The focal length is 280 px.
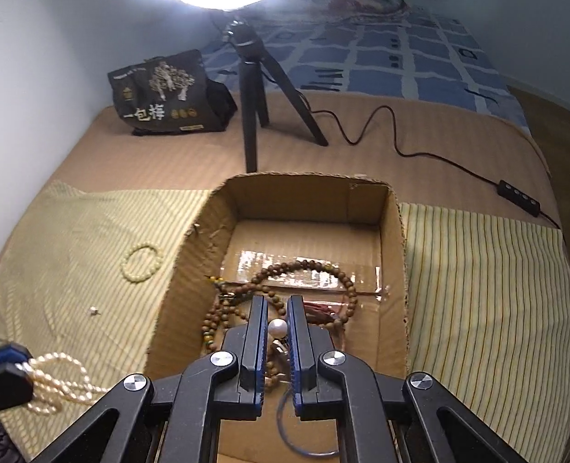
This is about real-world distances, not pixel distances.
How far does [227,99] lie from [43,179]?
19.65 inches

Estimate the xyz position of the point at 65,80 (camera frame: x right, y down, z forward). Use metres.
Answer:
(-0.538, -0.376, 0.464)

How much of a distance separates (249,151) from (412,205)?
0.665 ft

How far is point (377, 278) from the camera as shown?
24.3cm

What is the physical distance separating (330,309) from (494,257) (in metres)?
0.18

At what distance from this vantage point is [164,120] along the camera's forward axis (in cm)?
43.7

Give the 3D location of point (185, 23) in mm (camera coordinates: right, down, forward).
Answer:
(-347, -740, 758)

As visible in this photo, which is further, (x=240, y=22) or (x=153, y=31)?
(x=153, y=31)

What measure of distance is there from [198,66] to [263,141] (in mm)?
155

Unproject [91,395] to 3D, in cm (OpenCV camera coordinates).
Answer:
(-20.8, 17.9, 21.4)

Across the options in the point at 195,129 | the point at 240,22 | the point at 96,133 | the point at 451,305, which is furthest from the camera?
the point at 96,133

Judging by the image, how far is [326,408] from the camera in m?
0.07

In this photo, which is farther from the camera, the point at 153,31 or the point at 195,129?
the point at 153,31

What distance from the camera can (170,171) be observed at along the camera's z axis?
401 mm

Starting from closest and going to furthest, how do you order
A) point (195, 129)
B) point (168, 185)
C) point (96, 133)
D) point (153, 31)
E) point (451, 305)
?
point (451, 305) < point (168, 185) < point (195, 129) < point (96, 133) < point (153, 31)

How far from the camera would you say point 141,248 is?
320 millimetres

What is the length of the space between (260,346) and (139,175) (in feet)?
1.39

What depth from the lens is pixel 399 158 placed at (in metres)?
0.34

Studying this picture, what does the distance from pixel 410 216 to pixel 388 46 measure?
61.1cm

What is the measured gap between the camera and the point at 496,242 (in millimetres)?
241

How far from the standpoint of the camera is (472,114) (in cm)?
37.7

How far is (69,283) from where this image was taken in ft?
1.00
